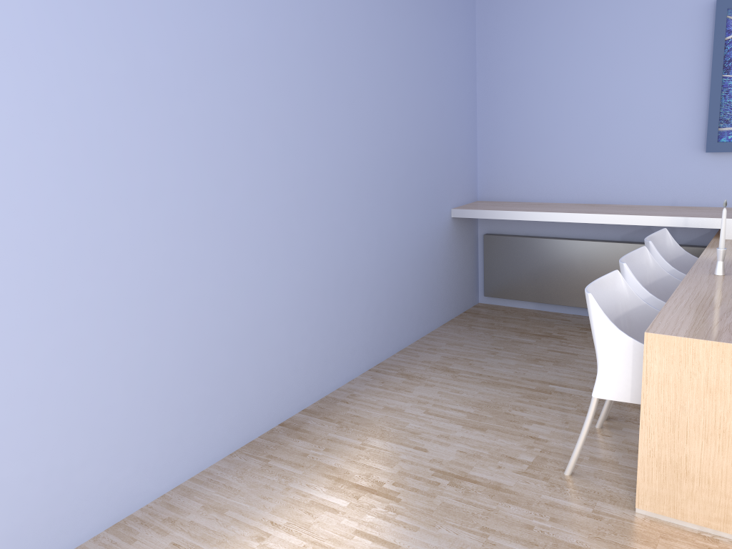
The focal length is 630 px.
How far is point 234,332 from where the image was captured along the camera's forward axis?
9.66 ft

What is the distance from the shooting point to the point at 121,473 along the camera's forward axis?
8.21ft

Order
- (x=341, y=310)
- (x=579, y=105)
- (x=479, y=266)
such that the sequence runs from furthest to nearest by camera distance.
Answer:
(x=479, y=266) → (x=579, y=105) → (x=341, y=310)

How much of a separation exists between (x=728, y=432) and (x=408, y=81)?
2.73 m

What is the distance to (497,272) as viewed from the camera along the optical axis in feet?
16.3

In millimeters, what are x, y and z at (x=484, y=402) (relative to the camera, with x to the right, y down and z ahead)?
(632, 686, 3388)

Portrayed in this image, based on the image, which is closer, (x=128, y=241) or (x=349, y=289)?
(x=128, y=241)

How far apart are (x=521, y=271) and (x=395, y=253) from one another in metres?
1.29

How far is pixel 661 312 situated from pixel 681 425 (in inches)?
17.4

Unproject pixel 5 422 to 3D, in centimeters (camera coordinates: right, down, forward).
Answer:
(-120, 49, 211)

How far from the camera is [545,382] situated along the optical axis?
3607 millimetres

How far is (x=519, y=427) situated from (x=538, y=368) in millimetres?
786

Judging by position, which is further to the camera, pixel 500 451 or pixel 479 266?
pixel 479 266

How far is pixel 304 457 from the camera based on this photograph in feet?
9.61

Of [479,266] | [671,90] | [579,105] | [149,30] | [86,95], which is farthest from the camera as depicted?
[479,266]

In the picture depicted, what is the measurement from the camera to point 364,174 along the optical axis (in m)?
3.70

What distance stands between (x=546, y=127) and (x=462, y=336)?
1.63 m

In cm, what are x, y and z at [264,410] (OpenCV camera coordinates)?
(-51, 68, 317)

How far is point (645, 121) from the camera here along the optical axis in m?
4.21

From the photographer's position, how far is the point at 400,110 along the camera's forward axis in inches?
156

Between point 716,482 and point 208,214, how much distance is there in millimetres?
2213

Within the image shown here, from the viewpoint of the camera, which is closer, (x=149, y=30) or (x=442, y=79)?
(x=149, y=30)

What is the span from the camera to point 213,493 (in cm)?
267
